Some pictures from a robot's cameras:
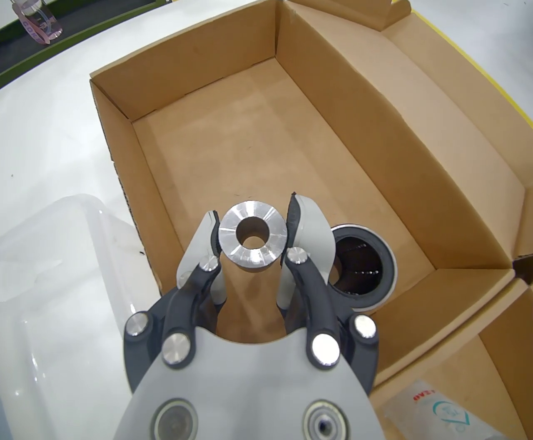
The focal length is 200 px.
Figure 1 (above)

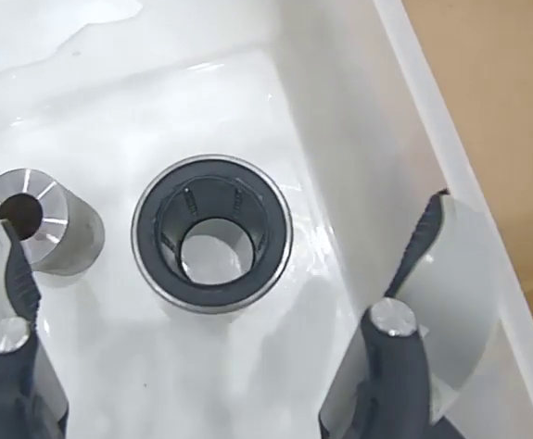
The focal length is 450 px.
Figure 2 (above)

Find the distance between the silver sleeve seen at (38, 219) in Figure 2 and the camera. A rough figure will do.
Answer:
~154 mm
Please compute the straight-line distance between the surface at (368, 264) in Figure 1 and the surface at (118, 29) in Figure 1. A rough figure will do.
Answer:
~475 mm
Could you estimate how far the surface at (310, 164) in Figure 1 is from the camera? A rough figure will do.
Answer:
~209 mm
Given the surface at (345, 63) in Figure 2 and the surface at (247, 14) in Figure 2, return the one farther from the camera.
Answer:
the surface at (247, 14) in Figure 2
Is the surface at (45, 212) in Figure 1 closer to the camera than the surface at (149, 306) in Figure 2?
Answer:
yes
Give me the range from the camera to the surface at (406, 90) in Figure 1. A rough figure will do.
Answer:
~174 mm
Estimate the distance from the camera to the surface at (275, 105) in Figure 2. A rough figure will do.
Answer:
~220 mm
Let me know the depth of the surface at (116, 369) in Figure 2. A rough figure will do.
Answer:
~194 mm
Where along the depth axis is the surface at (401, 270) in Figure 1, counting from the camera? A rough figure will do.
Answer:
~177 mm
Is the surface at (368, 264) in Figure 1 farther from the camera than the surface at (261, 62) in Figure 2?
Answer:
no
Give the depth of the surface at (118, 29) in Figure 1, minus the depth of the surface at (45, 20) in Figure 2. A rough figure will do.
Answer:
131 mm
